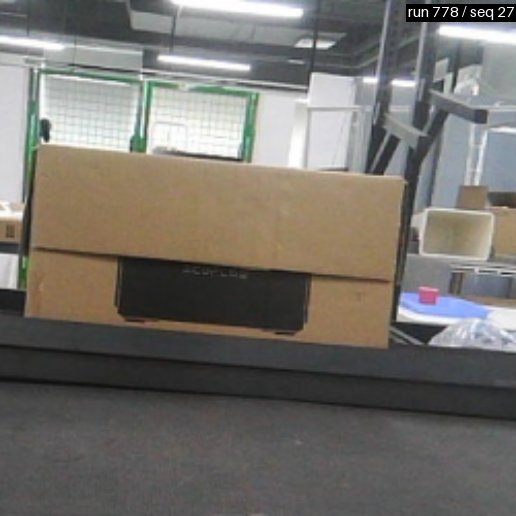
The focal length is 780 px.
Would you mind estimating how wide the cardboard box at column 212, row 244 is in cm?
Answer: 20.9 centimetres
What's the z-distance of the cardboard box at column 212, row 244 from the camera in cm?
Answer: 95.2 centimetres
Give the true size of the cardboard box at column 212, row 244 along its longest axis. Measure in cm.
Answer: 45.5 centimetres
